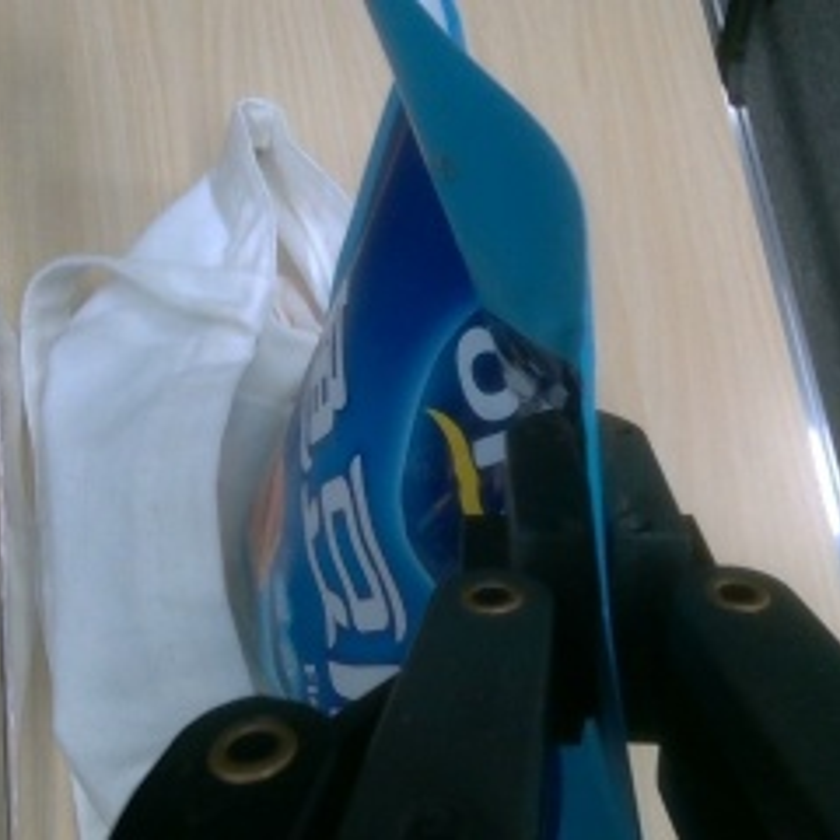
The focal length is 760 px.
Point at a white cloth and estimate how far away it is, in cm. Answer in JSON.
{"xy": [180, 351], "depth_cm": 29.8}
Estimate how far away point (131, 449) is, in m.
0.265
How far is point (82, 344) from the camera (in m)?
0.305
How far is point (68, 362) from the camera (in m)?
0.296
